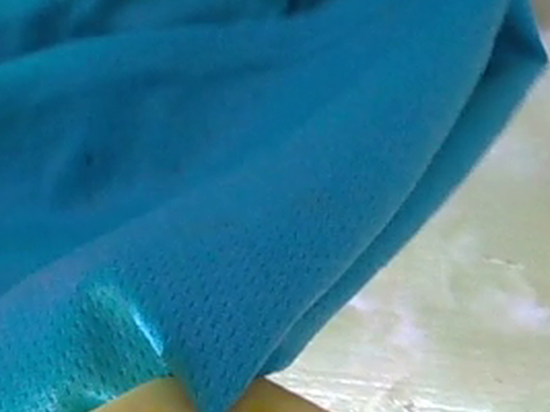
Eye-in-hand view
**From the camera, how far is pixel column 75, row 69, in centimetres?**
26.1 centimetres

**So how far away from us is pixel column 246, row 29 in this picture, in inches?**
9.7 inches

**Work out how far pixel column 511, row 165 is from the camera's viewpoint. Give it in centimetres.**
24.4 centimetres

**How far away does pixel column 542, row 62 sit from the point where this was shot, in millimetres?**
234 millimetres

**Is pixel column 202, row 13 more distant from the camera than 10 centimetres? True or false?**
true

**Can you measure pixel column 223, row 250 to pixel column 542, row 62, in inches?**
6.2 inches

